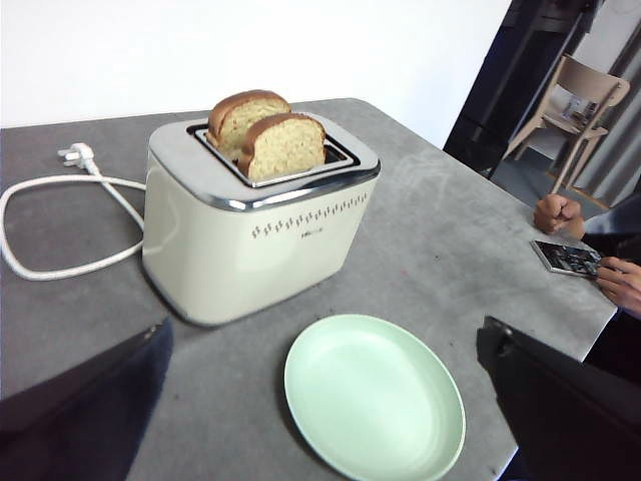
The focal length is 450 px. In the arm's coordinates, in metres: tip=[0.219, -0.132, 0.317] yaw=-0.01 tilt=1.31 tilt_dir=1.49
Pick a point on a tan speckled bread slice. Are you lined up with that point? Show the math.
Tan speckled bread slice: pixel (285, 147)
Where the gripper would land if lowered vertically: below the picture
Error right in the picture ≈ -0.017 m
Error up in the picture ≈ 0.336 m
Picture right, in the arm's axes = (cos(yaw), sin(yaw)) = (cos(-0.01), sin(-0.01)) = (1.000, -0.010)
Picture up, in the arm's axes = (-sin(yaw), cos(yaw)) = (0.010, 1.000)
Move = error right * picture right + error up * picture up = -0.017 * (1.000, -0.010) + 0.336 * (0.010, 1.000) = (-0.014, 0.336) m
Goal = tip + move = (0.219, -0.132) + (-0.014, 0.336) = (0.205, 0.204) m
Length of the move = sqrt((-0.014)^2 + 0.336^2) = 0.336 m
Lined up (within 0.02 m)? 0.336 >= 0.02, so no
